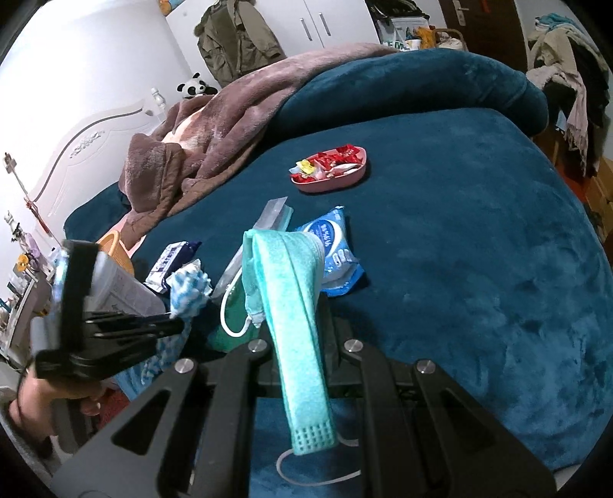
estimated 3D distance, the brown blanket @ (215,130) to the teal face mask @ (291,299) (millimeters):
745
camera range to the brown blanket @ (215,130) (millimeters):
652
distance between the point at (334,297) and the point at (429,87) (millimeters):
611
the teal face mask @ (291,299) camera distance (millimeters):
77
